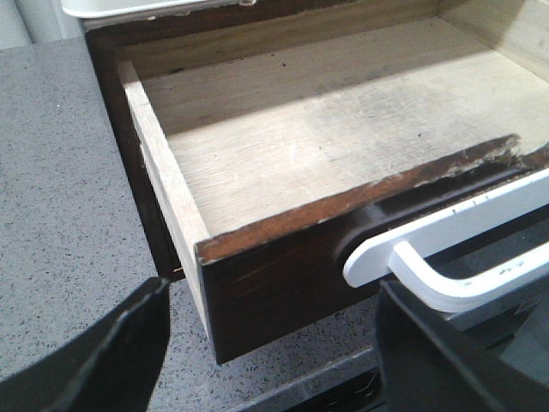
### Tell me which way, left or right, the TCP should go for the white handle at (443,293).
Right.

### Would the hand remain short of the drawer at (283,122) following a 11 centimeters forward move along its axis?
Yes.

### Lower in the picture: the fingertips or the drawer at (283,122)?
The fingertips.

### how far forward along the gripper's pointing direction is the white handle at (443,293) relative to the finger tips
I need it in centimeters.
About 3.5 centimeters.

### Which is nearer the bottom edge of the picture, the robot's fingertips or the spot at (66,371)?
The spot at (66,371).

